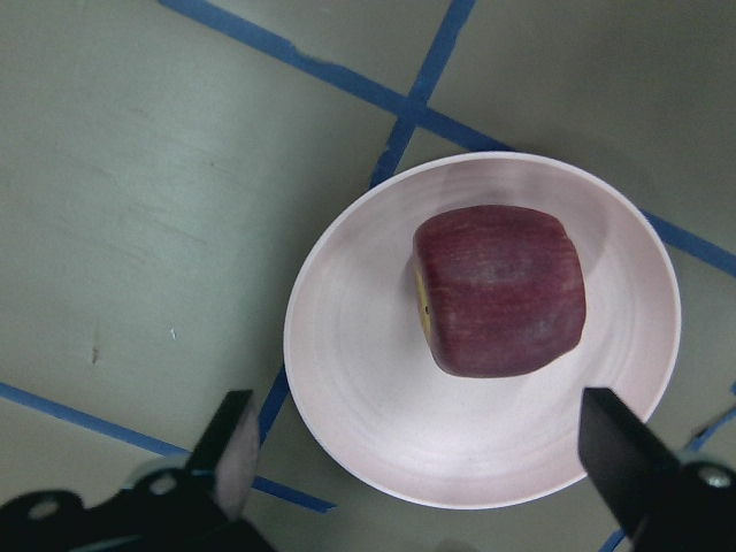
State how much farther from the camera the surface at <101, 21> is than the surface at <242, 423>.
Approx. 11.2 cm
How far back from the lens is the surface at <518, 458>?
Approx. 30.5 cm
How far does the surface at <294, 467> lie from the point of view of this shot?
Approx. 32.3 cm
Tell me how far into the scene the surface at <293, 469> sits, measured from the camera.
Approx. 32.4 cm
